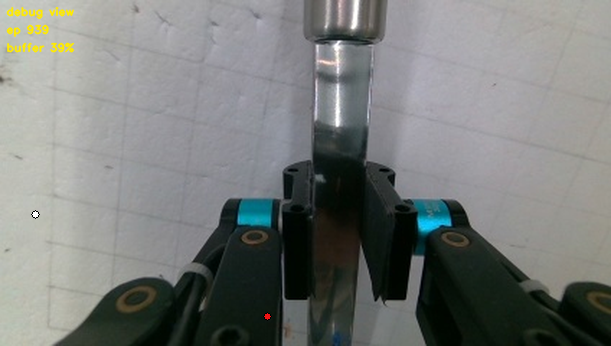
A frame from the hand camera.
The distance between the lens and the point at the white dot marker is 120 millimetres.
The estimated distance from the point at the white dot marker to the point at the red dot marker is 121 millimetres.
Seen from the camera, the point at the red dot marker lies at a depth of 50 millimetres.
